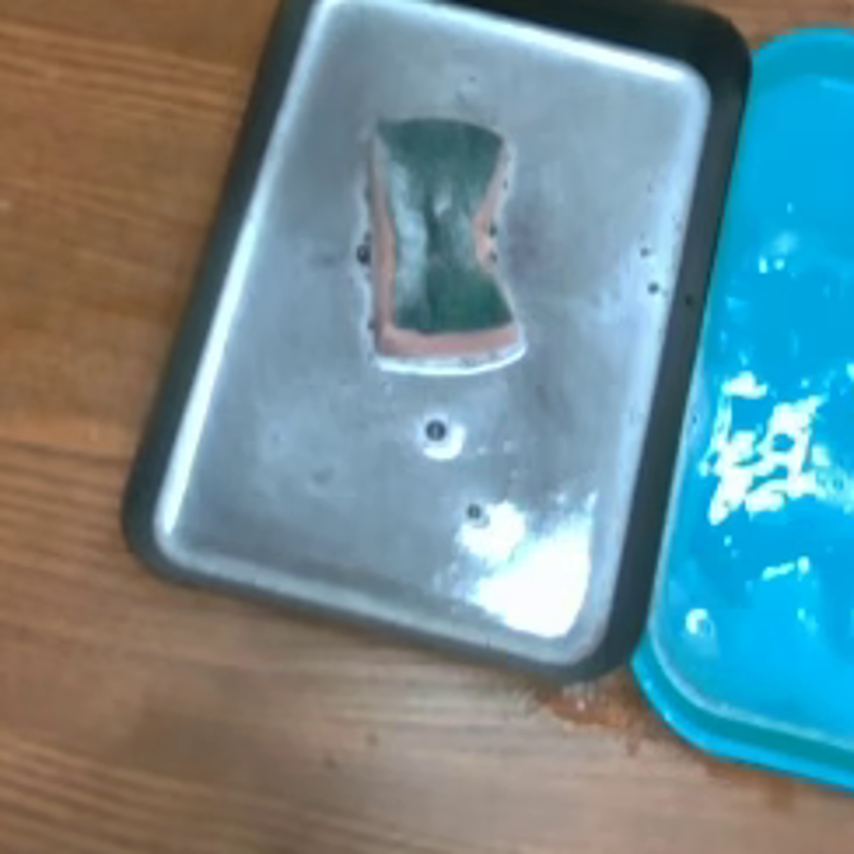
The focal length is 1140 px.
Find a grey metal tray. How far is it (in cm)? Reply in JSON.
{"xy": [407, 453], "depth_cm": 43.2}
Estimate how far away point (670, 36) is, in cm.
46.8
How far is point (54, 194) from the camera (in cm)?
46.1
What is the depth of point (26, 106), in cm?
47.0
